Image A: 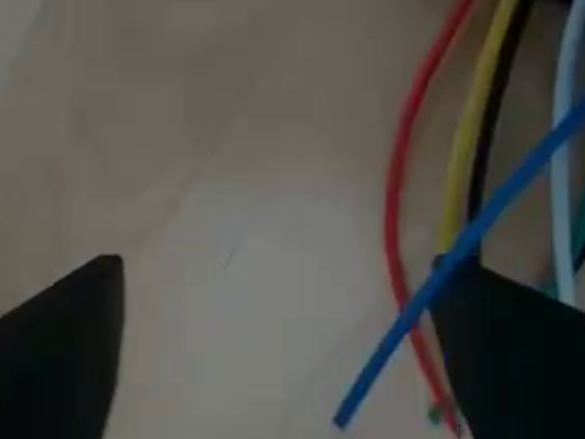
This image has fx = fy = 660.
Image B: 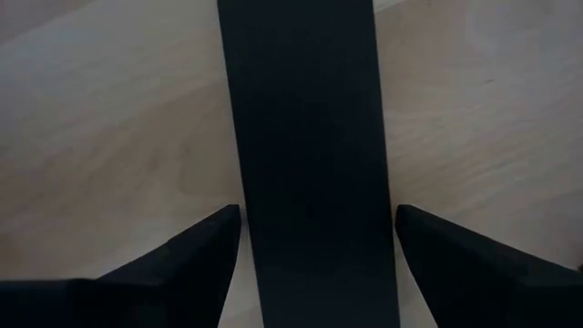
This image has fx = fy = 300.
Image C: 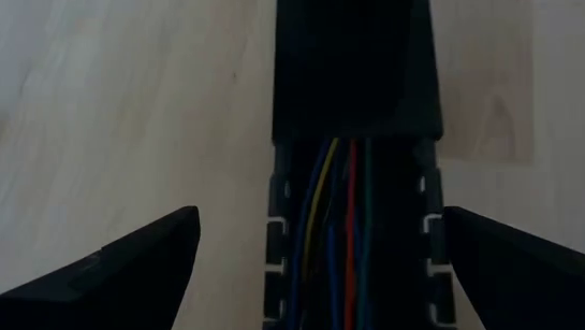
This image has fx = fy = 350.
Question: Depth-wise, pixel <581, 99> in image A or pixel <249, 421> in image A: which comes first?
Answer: pixel <581, 99> in image A

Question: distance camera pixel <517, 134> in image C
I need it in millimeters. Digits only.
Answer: 137

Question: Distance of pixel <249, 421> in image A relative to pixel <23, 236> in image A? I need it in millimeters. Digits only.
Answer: 62

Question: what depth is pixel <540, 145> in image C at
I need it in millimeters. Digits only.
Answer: 134

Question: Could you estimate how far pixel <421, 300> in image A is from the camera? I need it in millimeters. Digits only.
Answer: 123

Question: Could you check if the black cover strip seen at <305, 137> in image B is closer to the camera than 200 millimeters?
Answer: yes

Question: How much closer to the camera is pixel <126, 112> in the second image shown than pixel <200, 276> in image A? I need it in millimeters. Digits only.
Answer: 24

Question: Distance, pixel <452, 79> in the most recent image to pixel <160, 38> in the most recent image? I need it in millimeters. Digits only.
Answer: 147

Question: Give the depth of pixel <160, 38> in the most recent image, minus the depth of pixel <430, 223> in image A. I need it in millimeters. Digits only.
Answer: 60

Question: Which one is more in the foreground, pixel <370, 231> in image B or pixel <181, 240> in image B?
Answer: pixel <181, 240> in image B

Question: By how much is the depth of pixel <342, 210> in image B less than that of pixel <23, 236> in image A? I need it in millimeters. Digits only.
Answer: 24

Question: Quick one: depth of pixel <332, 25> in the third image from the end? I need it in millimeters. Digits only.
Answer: 114

